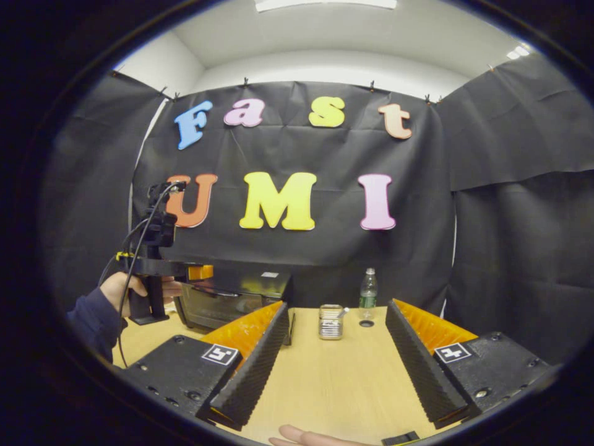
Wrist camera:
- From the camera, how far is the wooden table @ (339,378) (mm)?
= 320
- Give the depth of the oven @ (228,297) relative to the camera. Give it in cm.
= 48
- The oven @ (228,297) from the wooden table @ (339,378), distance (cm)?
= 37
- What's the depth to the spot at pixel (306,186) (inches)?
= 37
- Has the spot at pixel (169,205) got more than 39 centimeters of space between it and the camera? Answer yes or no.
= yes
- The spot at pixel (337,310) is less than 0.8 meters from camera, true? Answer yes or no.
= yes
